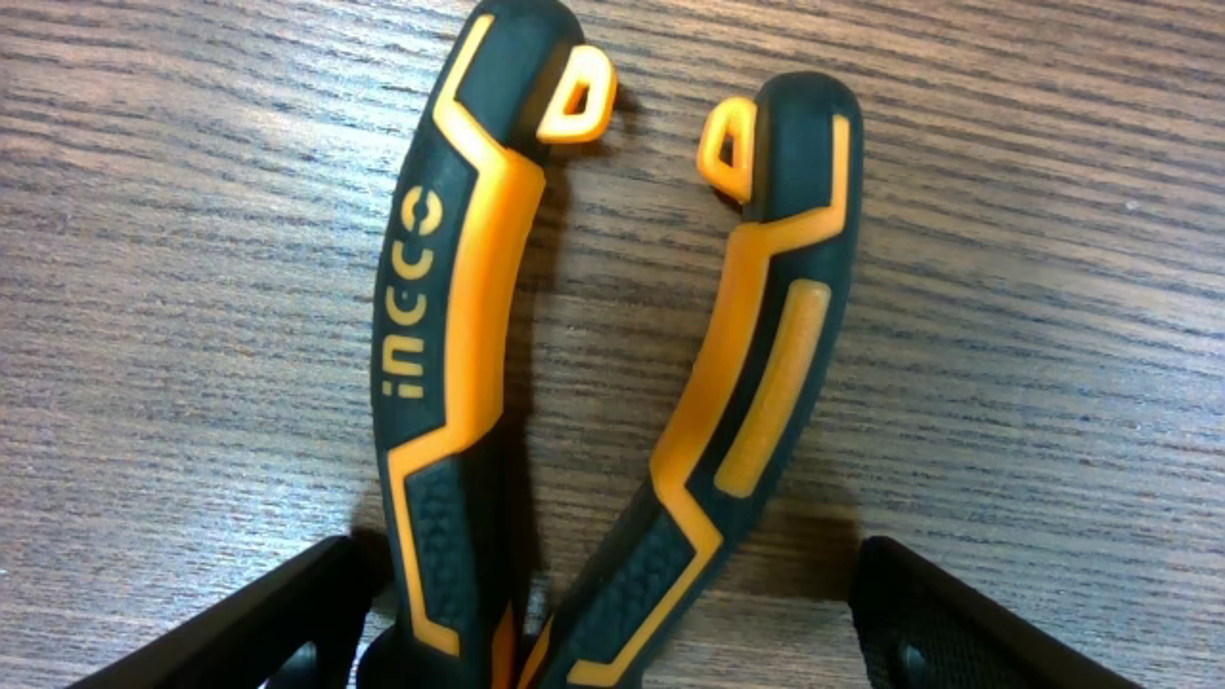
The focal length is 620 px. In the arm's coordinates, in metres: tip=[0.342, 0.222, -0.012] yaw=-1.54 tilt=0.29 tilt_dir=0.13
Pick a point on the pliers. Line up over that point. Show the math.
Pliers: at (525, 88)
Where the gripper would land: (606, 565)
Gap right in the image ≈ -0.009 m
Gap up in the image ≈ 0.065 m
Image right, in the arm's axes = (cos(yaw), sin(yaw)) = (cos(-1.54), sin(-1.54)) = (0.031, -1.000)
Image up, in the arm's axes = (-sin(yaw), cos(yaw)) = (1.000, 0.031)
Move = gap right · image right + gap up · image up = -0.009 · (0.031, -1.000) + 0.065 · (1.000, 0.031) = (0.065, 0.011) m
New position = tip + move = (0.342, 0.222) + (0.065, 0.011) = (0.407, 0.233) m
Length of the move = √(0.065² + 0.011²) = 0.066 m
Lined up before moving (within 0.02 m)? 0.066 ≥ 0.02, so no
